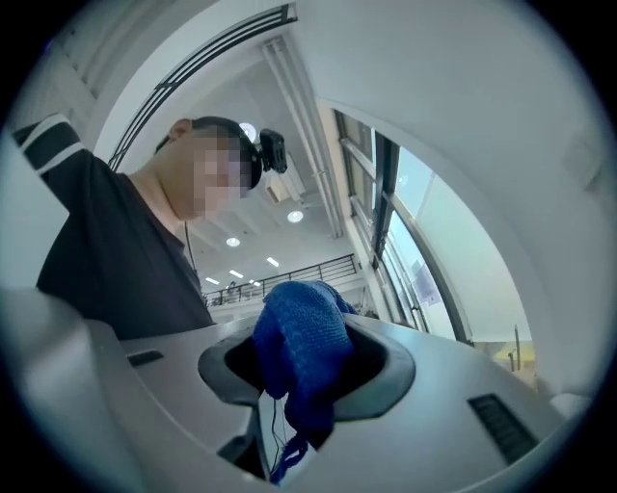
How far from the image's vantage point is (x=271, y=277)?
5711 mm

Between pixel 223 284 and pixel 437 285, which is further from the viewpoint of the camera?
pixel 223 284

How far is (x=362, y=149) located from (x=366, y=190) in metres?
1.06

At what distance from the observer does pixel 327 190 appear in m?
4.18

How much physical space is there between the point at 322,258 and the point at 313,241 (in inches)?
35.21

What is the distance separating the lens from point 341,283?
15.704 feet

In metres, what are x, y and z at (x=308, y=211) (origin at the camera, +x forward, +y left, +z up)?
(5.716, -0.050, 1.257)

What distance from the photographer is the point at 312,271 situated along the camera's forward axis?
18.082ft

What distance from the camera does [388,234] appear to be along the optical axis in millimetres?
2151

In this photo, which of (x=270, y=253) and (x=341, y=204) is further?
(x=270, y=253)

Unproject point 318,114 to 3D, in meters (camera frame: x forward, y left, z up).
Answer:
(2.293, -0.214, 2.531)

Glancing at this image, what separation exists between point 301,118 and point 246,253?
18.724ft

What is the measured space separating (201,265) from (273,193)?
5939 millimetres

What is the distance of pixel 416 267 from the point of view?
1.46m

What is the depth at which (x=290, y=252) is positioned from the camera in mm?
6096

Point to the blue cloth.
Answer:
(301, 357)

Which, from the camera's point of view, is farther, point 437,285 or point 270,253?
point 270,253

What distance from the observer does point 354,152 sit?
2.32 m
